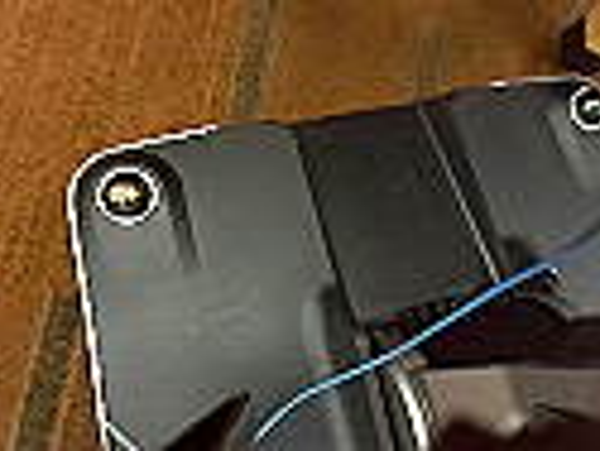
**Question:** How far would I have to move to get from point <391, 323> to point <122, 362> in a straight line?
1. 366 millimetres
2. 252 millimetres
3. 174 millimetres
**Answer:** 2

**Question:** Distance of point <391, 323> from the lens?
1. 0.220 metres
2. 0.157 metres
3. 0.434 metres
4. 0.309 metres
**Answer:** 3

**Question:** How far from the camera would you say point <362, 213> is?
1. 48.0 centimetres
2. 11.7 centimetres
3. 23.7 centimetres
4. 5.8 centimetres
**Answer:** 1

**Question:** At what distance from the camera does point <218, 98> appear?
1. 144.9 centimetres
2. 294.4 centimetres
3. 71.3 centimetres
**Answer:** 3

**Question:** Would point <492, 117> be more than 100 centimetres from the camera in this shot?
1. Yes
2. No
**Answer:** 2

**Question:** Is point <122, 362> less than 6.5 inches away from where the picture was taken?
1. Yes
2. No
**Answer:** 2

